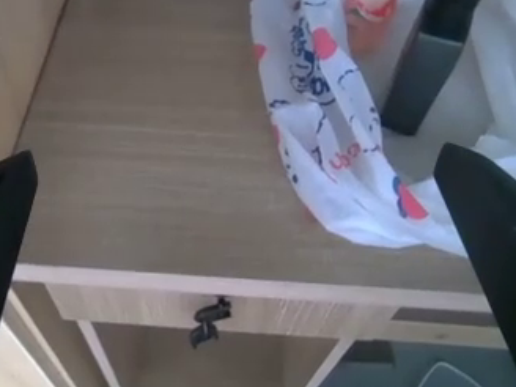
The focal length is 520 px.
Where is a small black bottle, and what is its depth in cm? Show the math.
Position in the image: (439, 35)
Edge pixels: (409, 34), (459, 58)
Apparent span = √((459 - 409)² + (58 - 34)²) = 55 px
Real span ≈ 3.7 cm
Depth = focal length · real span / apparent span = 520 · 3.7 / 55 = 35.0 cm
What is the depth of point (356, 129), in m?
0.350
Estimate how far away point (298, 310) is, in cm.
41.2
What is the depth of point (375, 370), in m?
1.001
